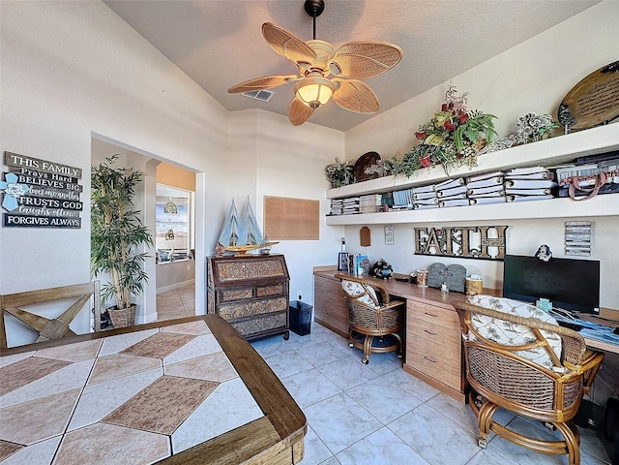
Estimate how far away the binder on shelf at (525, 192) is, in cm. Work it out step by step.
Edge pixels: (505, 191), (552, 191)
Real span ≈ 36.1 cm
Apparent span = 552 − 505 = 47 px
Focal length ≈ 250 px
Depth = focal length × real span / apparent span = 250 × 36.1 / 47 = 192.0 cm
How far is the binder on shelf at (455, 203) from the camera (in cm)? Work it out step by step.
Edge pixels: (438, 204), (469, 202)
Real span ≈ 29.1 cm
Apparent span = √((469 − 438)² + (204 − 202)²) = 31 px
Depth = focal length × real span / apparent span = 250 × 29.1 / 31 = 234.7 cm
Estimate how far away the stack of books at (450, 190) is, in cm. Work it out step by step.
Edge pixels: (436, 192), (467, 192)
Real span ≈ 30.5 cm
Apparent span = 467 − 436 = 31 px
Depth = focal length × real span / apparent span = 250 × 30.5 / 31 = 246.0 cm
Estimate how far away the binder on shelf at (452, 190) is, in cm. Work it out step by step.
Edge pixels: (437, 194), (467, 188)
Real span ≈ 29.0 cm
Apparent span = √((467 − 437)² + (194 − 188)²) = 31 px
Depth = focal length × real span / apparent span = 250 × 29.0 / 31 = 233.9 cm
